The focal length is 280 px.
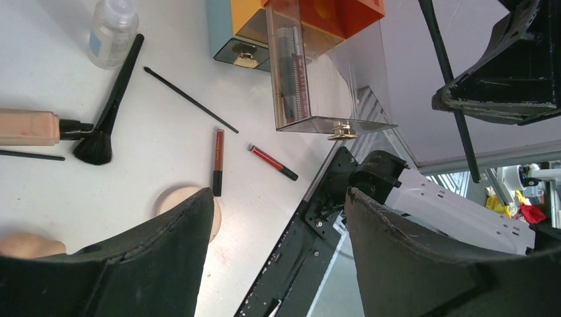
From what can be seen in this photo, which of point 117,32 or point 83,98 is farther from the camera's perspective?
point 83,98

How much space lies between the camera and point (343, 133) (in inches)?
14.01

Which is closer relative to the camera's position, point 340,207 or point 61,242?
point 61,242

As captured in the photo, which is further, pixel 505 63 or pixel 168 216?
pixel 505 63

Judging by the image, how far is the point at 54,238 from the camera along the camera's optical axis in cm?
30.4

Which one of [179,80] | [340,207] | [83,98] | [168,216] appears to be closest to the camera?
[168,216]

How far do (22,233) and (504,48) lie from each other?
1.531 ft

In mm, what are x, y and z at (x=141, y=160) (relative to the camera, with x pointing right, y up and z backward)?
(-185, -1, -371)

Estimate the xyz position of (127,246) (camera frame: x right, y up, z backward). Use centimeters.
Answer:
(-4.1, -2.3, -7.4)

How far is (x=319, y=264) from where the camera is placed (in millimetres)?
522

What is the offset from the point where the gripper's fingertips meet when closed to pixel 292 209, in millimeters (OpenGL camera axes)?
(20, -71, -363)

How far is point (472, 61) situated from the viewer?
57.9 cm

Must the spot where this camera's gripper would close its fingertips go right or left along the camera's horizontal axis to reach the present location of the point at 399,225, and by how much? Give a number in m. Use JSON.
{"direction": "right", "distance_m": 0.040}

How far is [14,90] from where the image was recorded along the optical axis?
30.5cm

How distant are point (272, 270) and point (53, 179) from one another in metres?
0.324

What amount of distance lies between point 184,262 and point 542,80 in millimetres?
283

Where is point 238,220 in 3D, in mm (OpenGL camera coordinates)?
(-68, -95, -444)

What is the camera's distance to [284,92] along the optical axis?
33.5 cm

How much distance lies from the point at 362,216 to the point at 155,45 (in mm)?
410

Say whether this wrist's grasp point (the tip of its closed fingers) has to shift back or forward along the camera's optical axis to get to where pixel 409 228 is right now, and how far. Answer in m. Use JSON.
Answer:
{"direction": "back", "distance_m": 0.060}

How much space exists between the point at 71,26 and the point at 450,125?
76.8cm

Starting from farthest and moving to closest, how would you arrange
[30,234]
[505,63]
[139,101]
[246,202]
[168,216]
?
1. [246,202]
2. [139,101]
3. [30,234]
4. [505,63]
5. [168,216]

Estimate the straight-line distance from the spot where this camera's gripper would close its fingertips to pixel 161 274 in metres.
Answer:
0.076

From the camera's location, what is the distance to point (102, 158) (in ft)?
1.096

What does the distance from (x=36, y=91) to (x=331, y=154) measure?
1.571 ft

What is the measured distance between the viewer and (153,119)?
39.0cm

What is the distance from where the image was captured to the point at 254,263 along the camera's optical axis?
447 millimetres
